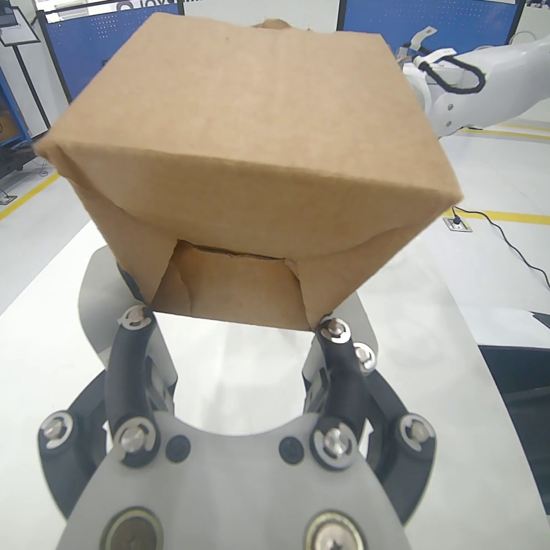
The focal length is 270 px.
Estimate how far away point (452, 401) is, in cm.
25.3
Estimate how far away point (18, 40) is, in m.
1.960
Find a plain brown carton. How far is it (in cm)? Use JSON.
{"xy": [250, 173], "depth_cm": 4.8}
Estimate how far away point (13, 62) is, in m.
2.238
